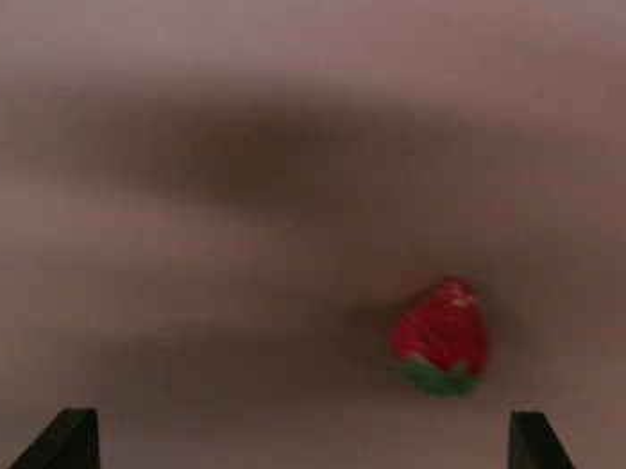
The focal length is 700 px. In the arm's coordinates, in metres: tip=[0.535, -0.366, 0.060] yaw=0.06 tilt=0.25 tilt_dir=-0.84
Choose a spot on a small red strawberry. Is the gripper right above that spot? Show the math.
Small red strawberry: pixel (440, 344)
Going straight down, the gripper lands at: (285, 299)
Gap right in the image ≈ 0.047 m
Gap up in the image ≈ -0.012 m
Image right, in the arm's axes = (cos(yaw), sin(yaw)) = (cos(0.06), sin(0.06)) = (0.998, 0.060)
Image up, in the arm's axes = (-sin(yaw), cos(yaw)) = (-0.060, 0.998)
Move = gap right × image right + gap up × image up = 0.047 × (0.998, 0.060) + (-0.012) × (-0.060, 0.998) = (0.048, -0.009) m
Target = tip + move = (0.535, -0.366) + (0.048, -0.009) = (0.583, -0.375) m
Length of the move = √(0.048² + (-0.009)²) = 0.049 m
Lined up (within 0.02 m)? 0.049 ≥ 0.02, so no
